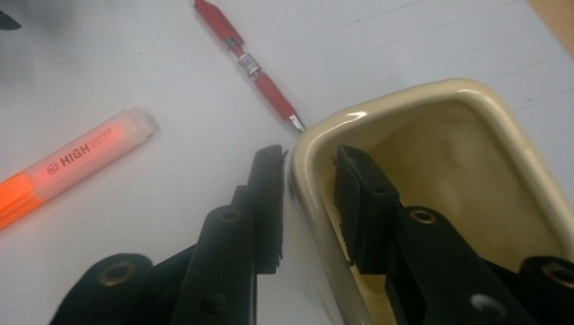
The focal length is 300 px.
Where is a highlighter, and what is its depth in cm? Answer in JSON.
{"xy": [80, 159], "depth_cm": 18.8}
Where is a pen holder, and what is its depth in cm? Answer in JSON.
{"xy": [439, 134], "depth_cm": 12.6}
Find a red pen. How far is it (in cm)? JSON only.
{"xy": [219, 25], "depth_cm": 22.9}
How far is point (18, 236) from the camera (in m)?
0.187
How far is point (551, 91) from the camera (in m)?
0.232
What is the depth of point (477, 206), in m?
0.115
